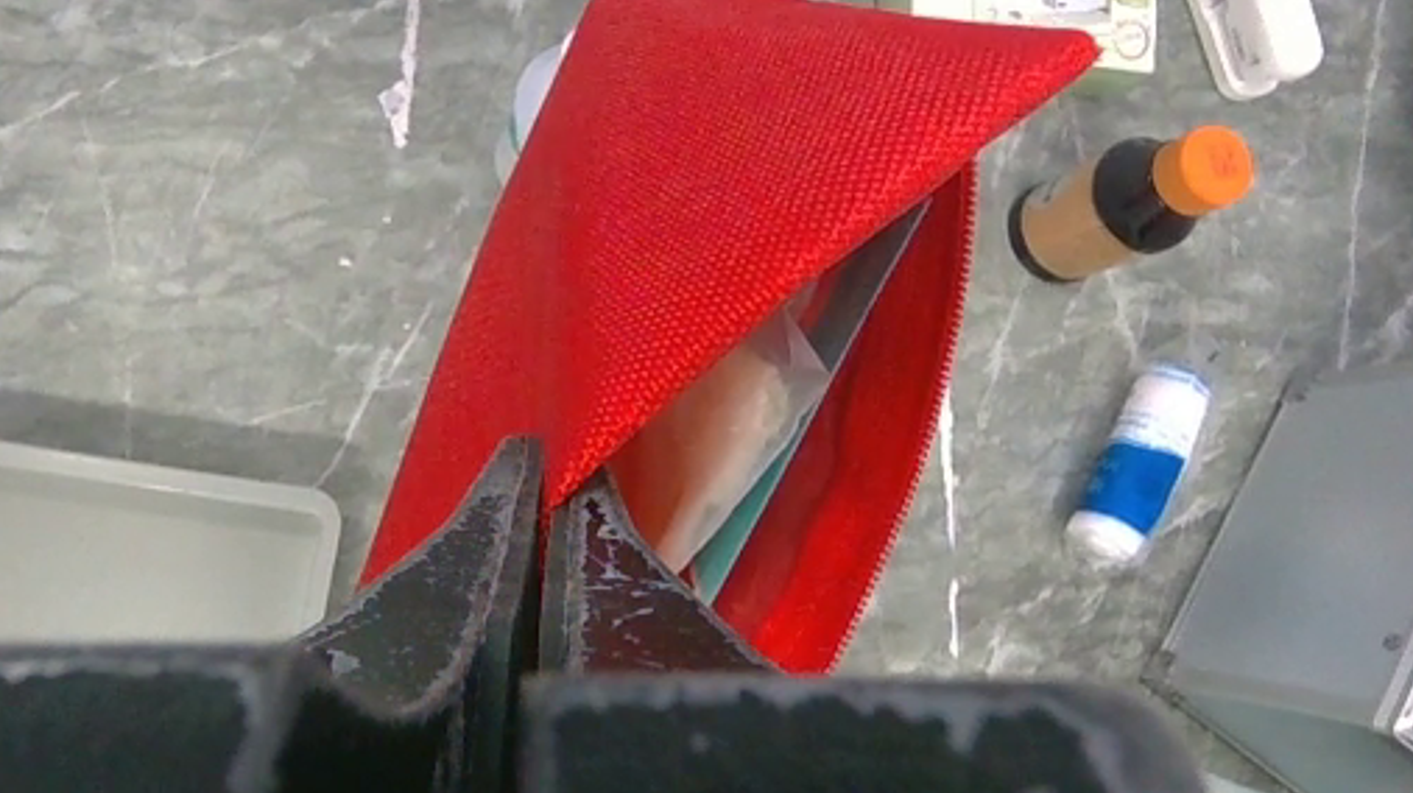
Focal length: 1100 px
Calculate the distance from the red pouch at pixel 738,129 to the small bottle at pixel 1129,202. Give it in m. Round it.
Around 0.31 metres, point to point.
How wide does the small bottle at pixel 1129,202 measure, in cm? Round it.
Looks like 4 centimetres.
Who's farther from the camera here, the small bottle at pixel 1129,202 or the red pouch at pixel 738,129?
The small bottle.
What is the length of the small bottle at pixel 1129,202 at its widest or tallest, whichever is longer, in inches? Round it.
Looks like 4 inches.
